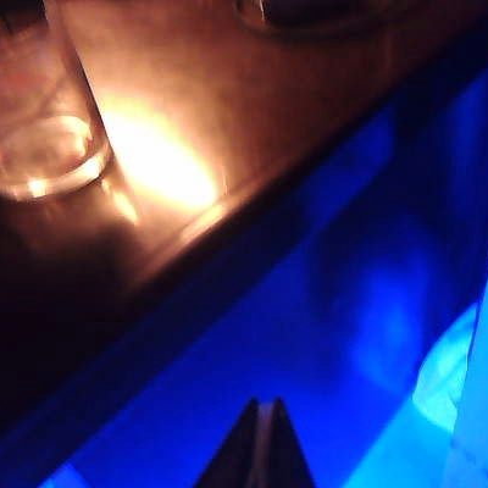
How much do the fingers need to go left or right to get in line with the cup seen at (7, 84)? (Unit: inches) left: 5.8
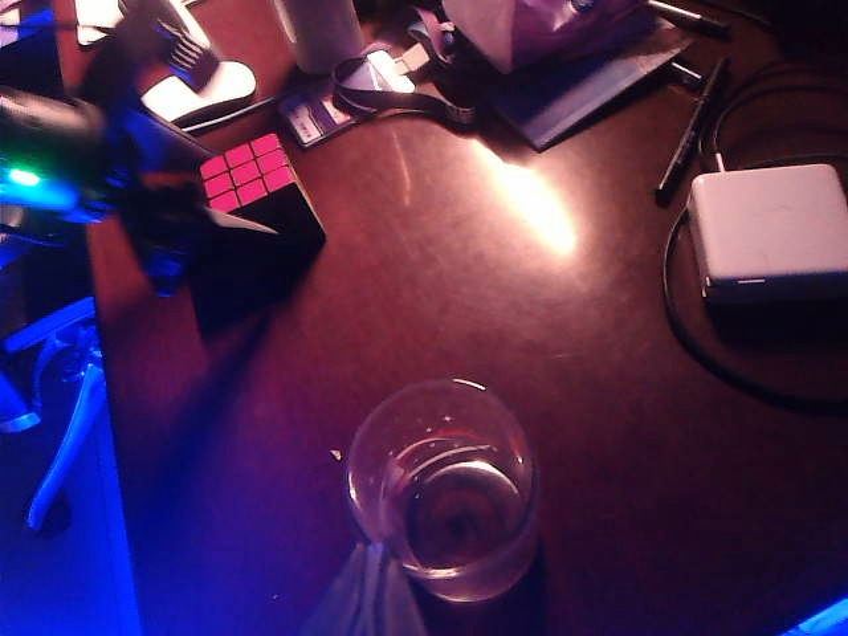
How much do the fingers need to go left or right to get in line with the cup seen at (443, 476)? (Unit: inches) right: 0.5
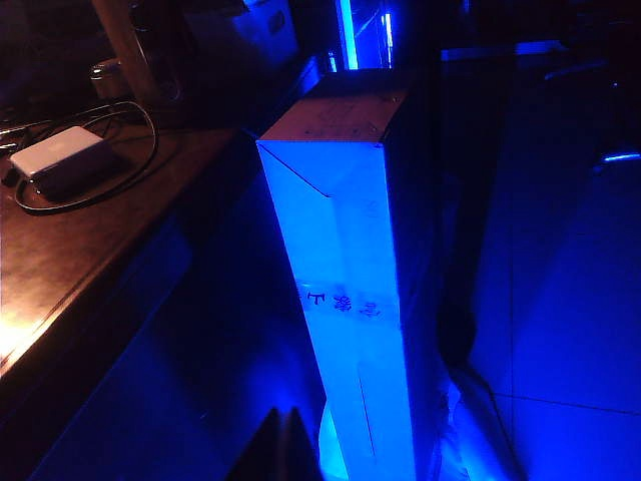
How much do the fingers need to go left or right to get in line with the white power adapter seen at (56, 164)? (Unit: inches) left: 10.1
